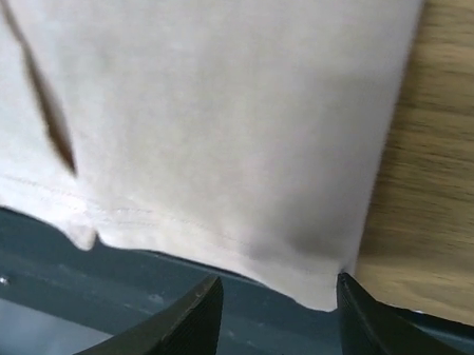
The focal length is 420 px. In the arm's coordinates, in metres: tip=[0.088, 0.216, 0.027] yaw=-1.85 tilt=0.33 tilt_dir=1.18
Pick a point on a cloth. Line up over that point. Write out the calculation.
Cloth: at (224, 102)
Spot straight below the gripper: (289, 255)
Error right in the image ≈ -0.020 m
Error up in the image ≈ 0.059 m
Image right, in the arm's axes = (cos(yaw), sin(yaw)) = (cos(-1.85), sin(-1.85)) = (-0.276, -0.961)
Image up, in the arm's axes = (-sin(yaw), cos(yaw)) = (0.961, -0.276)
Move = error right × image right + error up × image up = -0.020 × (-0.276, -0.961) + 0.059 × (0.961, -0.276) = (0.062, 0.003) m
New position = tip + move = (0.088, 0.216) + (0.062, 0.003) = (0.150, 0.219) m
Distance to move = √(0.062² + 0.003²) = 0.062 m
Lined up to begin with (within 0.02 m)? 0.062 ≥ 0.02, so no
